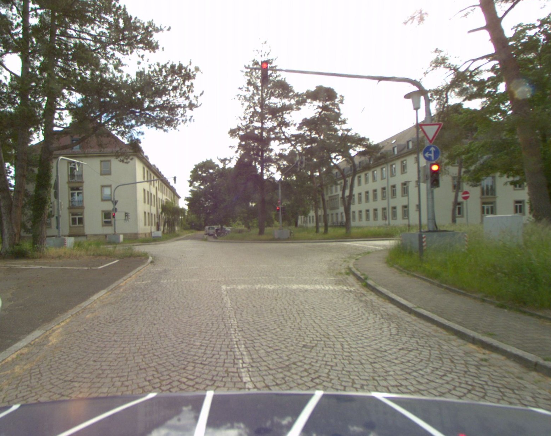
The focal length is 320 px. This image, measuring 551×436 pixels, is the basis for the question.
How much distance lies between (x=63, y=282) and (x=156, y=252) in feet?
39.2

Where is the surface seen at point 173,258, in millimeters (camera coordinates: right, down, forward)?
(-5539, 2177, 16662)

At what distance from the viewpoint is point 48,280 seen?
914cm

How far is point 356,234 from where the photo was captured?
1351 inches

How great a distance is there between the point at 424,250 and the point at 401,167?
4834 cm

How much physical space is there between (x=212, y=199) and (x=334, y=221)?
35.3 metres

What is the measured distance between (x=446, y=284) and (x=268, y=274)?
4949 mm

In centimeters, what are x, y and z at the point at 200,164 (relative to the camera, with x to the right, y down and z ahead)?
(-1282, -897, 5292)

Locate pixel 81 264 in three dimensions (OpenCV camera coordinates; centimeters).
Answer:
(-870, 209, 1306)

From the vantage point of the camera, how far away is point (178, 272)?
38.3ft

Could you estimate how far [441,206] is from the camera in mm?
50119

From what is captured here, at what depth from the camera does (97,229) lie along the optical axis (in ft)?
132

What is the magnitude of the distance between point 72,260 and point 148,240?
83.4 feet

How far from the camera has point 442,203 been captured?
164ft

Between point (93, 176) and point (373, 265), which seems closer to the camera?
point (373, 265)

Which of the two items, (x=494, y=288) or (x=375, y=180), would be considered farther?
(x=375, y=180)

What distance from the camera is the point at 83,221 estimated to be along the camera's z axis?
147ft

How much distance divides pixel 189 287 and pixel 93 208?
38.7 meters

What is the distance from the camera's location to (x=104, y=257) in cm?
1511

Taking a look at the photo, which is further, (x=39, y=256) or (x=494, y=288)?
(x=39, y=256)

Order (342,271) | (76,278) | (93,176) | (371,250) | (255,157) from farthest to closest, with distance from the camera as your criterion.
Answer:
(93,176) → (255,157) → (371,250) → (342,271) → (76,278)

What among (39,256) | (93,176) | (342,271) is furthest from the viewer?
(93,176)

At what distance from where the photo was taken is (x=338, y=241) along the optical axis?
3119 centimetres
